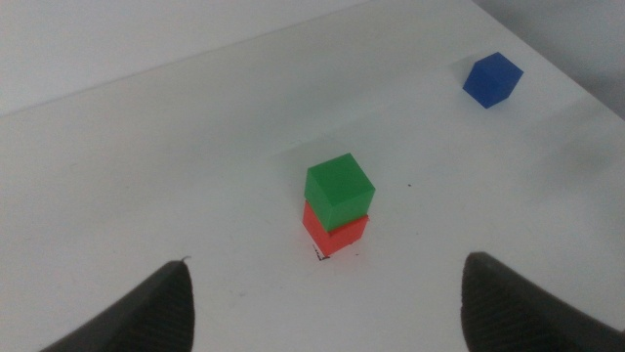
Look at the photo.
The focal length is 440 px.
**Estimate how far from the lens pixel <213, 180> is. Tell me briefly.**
Along the camera's viewing axis, pixel <213, 180> is 21.3 inches out.

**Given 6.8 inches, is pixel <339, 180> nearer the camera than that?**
no

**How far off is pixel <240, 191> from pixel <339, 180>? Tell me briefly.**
In the real scene, pixel <339, 180> and pixel <240, 191> are separated by 6.1 inches, point to point.

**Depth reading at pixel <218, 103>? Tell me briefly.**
From the lens, pixel <218, 103> is about 24.2 inches away.

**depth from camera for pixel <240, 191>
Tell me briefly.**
Pixel <240, 191> lies at roughly 21.0 inches from the camera.

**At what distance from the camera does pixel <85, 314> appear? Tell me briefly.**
Pixel <85, 314> has a depth from the camera of 17.4 inches.

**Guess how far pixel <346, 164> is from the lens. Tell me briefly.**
The z-distance from the camera to pixel <346, 164> is 17.3 inches.

